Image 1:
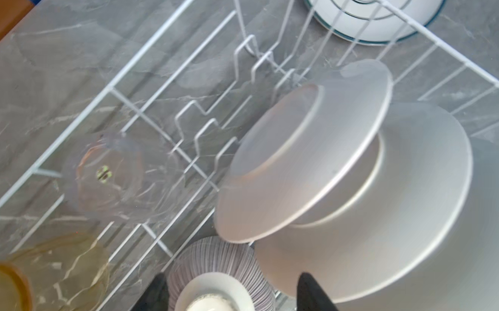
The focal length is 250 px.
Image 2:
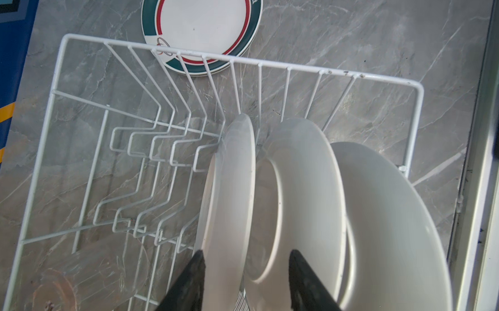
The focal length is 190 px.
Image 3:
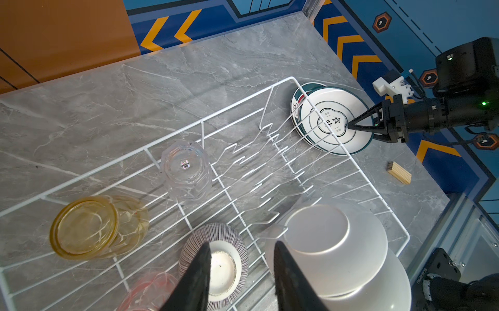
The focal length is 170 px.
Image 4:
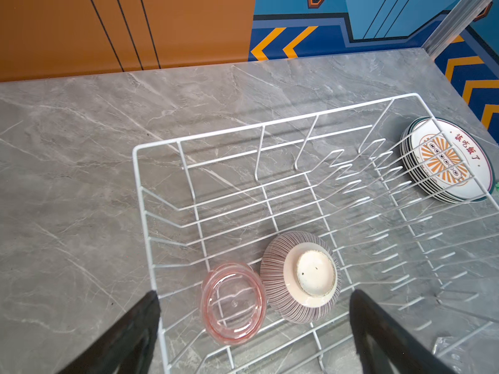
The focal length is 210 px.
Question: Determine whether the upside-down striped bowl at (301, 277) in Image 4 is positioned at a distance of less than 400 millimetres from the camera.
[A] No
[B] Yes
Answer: [B] Yes

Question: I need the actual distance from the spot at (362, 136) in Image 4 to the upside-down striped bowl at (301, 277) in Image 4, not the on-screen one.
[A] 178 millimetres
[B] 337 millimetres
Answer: [B] 337 millimetres

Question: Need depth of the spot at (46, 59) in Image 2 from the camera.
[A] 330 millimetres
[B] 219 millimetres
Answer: [A] 330 millimetres

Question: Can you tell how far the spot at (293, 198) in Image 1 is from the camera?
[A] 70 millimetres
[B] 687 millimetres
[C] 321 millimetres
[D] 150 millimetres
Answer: [D] 150 millimetres

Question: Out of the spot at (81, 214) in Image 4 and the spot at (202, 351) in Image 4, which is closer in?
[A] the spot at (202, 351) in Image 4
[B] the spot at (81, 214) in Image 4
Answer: [A] the spot at (202, 351) in Image 4

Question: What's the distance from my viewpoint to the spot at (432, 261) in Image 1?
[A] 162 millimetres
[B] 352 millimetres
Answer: [A] 162 millimetres

